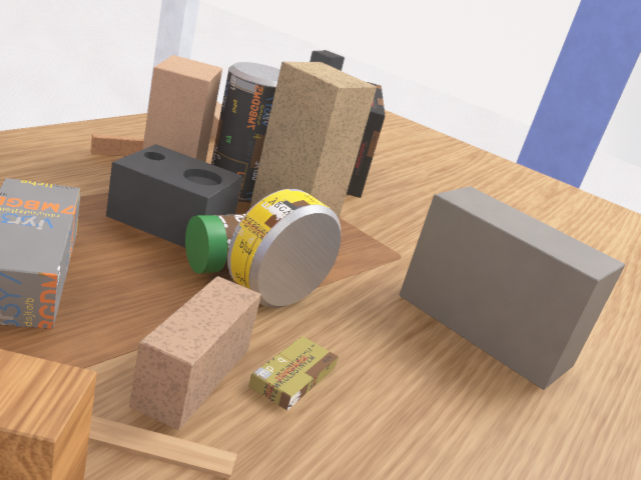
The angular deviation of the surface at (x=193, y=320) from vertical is 90°.
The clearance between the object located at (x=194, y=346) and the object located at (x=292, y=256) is 30 mm.
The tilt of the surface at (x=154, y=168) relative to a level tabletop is 0°.
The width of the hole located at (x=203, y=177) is 33 mm.
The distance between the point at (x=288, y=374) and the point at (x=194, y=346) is 77 mm.
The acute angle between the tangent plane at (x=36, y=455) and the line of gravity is 0°.
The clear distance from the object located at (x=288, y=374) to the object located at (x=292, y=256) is 40 mm.
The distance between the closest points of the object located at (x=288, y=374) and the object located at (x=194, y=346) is 16 mm.
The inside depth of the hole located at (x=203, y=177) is 7 mm.
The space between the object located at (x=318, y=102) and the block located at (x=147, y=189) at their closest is 38 mm.
